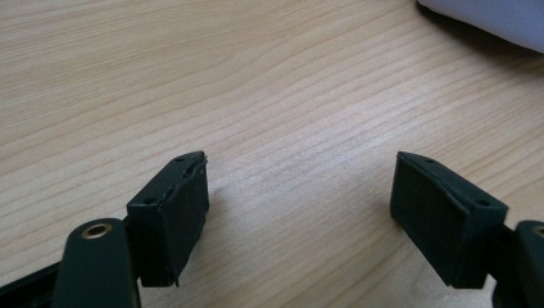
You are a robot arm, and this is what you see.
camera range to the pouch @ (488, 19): 13.0cm
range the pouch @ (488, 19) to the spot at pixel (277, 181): 12.5cm
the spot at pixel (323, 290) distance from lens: 9.1cm
